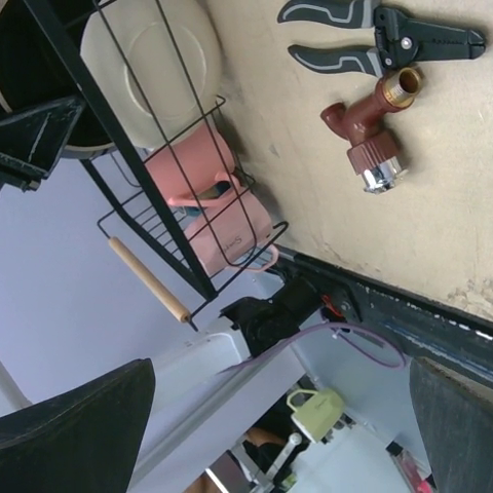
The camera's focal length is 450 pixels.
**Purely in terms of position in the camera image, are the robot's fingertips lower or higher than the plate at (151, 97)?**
Lower.

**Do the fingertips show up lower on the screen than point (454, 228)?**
Yes.

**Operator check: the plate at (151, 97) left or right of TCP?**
Left.

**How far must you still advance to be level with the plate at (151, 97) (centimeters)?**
Around 32.6 cm.

